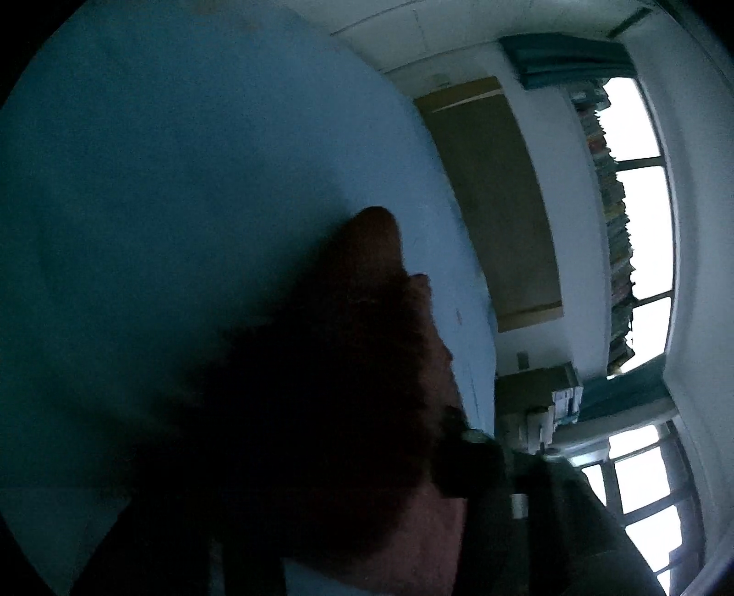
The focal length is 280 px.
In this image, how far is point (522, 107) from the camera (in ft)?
3.630

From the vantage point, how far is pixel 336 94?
23.8 centimetres

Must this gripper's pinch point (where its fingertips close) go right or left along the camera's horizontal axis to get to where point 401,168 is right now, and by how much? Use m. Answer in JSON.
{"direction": "right", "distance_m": 0.051}

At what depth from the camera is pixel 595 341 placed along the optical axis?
1.616 m

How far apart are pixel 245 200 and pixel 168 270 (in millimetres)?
54

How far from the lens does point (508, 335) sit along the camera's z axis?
1.818m

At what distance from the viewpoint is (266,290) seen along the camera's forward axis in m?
0.114

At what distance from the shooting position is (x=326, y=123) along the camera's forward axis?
0.671 feet

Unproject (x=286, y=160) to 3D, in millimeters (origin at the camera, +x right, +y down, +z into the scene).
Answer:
(-48, -87, 145)

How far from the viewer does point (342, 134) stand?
0.751 feet

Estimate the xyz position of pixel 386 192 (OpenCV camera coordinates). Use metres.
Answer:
(0.020, -0.133, 0.305)

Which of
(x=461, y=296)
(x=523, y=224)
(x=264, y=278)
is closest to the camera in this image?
(x=264, y=278)

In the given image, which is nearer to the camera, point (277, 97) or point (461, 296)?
point (277, 97)

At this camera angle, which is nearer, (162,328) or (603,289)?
(162,328)

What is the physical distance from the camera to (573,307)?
156.7 cm

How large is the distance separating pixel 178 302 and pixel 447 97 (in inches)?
66.70

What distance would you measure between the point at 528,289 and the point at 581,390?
891mm

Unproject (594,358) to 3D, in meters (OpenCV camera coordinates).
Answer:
(1.780, 0.395, 1.671)

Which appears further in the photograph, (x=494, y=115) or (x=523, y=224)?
(x=523, y=224)

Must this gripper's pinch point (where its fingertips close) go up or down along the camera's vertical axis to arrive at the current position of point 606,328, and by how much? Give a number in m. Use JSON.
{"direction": "down", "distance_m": 0.120}

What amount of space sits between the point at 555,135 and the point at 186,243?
1810 millimetres

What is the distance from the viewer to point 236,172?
0.108 meters

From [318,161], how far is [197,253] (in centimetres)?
12.8

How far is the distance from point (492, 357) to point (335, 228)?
1.309 metres

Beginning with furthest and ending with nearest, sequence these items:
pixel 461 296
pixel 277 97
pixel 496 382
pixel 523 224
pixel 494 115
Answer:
1. pixel 496 382
2. pixel 523 224
3. pixel 494 115
4. pixel 461 296
5. pixel 277 97

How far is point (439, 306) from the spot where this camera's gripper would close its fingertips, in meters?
0.305

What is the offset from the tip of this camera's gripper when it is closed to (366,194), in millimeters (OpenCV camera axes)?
(-2, -141, 118)
